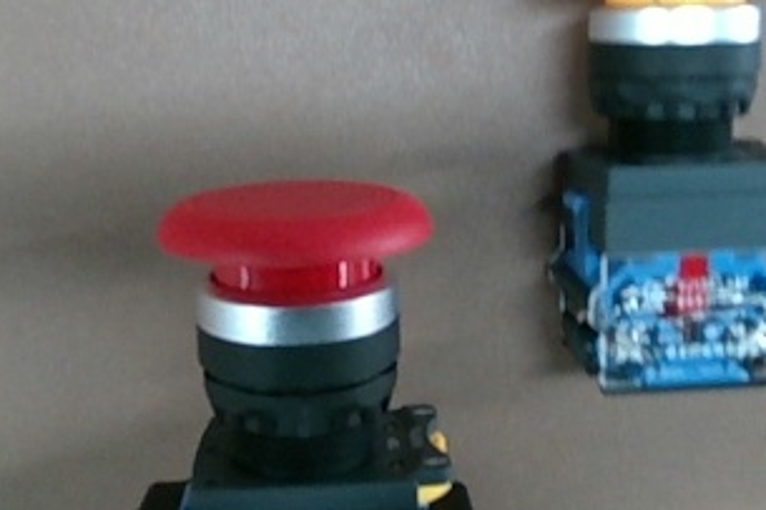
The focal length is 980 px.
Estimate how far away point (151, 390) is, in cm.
18.5
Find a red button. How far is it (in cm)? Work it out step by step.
Pixel: (285, 239)
Edge pixels: (161, 242), (420, 242)
Size in pixels = 420 - 161 = 259 px
Actual size: about 3.5 cm
Distance = focal length * actual size / size in pixels = 980 * 3.5 / 259 = 13.2 cm
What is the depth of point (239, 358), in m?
0.131
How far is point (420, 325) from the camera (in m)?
0.187
